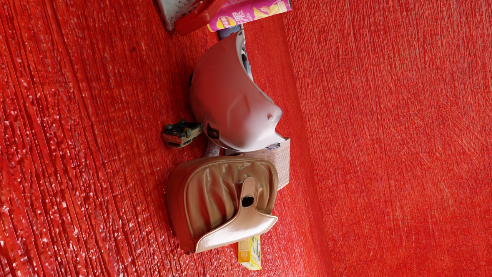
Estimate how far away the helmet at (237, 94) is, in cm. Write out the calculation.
Endpoints: (212, 45), (262, 149)
Real span ≈ 22.6 cm
Span in the image = √((262 - 212)² + (149 - 45)²) = 115 px
Focal length ≈ 350 px
Depth = focal length · real span / span in the image = 350 · 22.6 / 115 = 68.8 cm
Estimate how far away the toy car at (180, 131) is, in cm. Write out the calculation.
Endpoints: (163, 139), (202, 126)
Real span ≈ 7.1 cm
Span in the image = √((202 - 163)² + (139 - 126)²) = 41 px
Depth = focal length · real span / span in the image = 350 · 7.1 / 41 = 60.6 cm
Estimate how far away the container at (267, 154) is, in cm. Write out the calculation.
Endpoints: (277, 143), (277, 190)
Real span ≈ 10.7 cm
Span in the image = 190 - 143 = 47 px
Depth = focal length · real span / span in the image = 350 · 10.7 / 47 = 79.7 cm
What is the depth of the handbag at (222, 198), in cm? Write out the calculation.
Endpoints: (165, 197), (276, 197)
Real span ≈ 18.1 cm
Span in the image = 276 - 165 = 111 px
Depth = focal length · real span / span in the image = 350 · 18.1 / 111 = 57.1 cm
